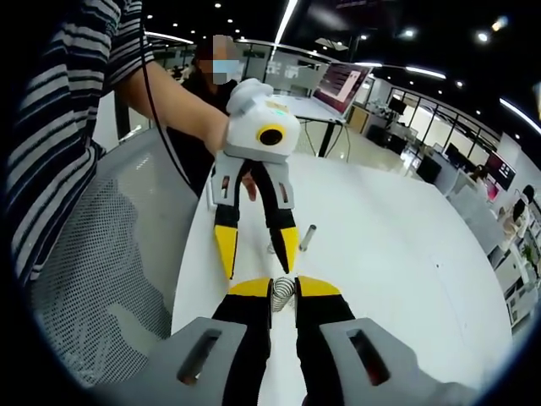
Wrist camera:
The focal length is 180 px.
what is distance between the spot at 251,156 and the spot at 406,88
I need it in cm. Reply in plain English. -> A string stretched from the spot at 251,156 to the spot at 406,88 would measure 652 cm.
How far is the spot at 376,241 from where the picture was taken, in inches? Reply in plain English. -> The spot at 376,241 has a depth from the camera of 14 in.
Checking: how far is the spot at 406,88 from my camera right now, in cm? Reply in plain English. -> The range from the camera to the spot at 406,88 is 376 cm.
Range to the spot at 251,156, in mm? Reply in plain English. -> The depth of the spot at 251,156 is 189 mm.
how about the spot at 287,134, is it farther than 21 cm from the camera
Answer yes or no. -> No.
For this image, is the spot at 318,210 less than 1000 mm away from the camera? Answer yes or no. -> Yes.
